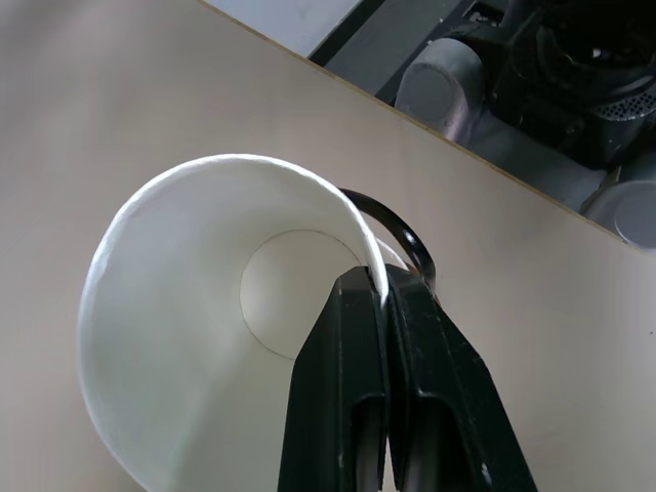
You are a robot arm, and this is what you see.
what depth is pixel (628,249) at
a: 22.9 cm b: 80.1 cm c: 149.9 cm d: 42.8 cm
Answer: a
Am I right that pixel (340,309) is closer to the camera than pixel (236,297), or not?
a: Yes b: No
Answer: a
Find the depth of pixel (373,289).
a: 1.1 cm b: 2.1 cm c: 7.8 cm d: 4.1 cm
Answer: c
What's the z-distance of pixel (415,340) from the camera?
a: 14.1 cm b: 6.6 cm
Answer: b
